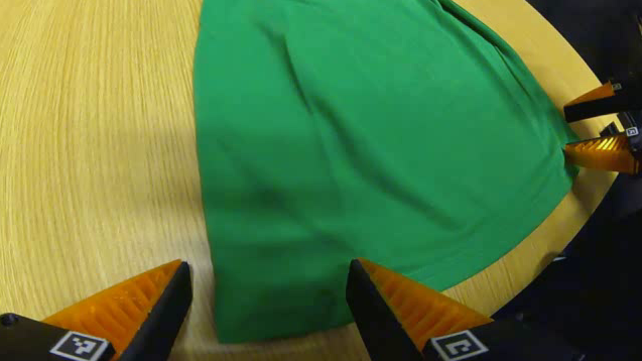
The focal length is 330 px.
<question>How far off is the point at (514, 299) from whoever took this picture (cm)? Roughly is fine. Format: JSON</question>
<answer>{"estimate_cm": 18}</answer>
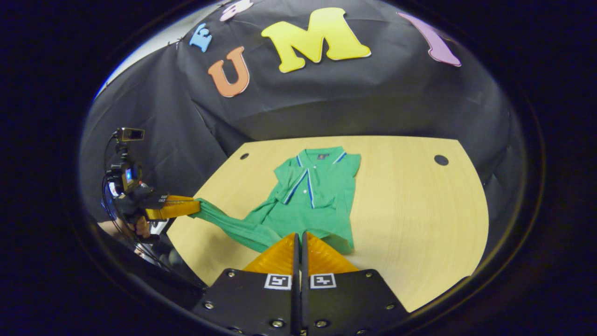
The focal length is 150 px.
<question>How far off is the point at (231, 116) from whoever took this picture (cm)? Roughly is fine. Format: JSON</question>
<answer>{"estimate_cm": 75}</answer>
